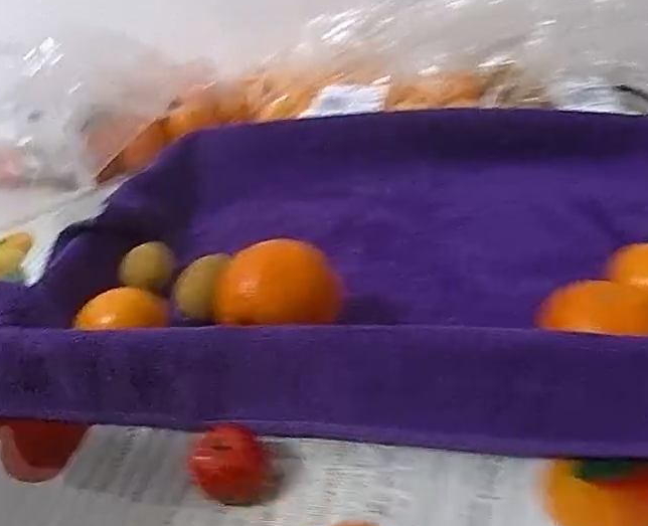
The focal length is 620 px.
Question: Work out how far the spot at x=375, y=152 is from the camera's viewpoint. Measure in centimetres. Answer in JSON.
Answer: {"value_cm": 35.2}

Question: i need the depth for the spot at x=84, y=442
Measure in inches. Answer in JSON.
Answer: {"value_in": 8.3}

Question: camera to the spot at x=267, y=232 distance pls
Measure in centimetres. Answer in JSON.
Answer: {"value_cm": 31.3}

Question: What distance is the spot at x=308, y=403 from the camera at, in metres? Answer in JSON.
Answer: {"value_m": 0.184}

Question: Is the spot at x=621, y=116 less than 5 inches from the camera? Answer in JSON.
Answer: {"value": false}

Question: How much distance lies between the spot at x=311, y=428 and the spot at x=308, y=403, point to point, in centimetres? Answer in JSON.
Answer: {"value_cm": 0.9}

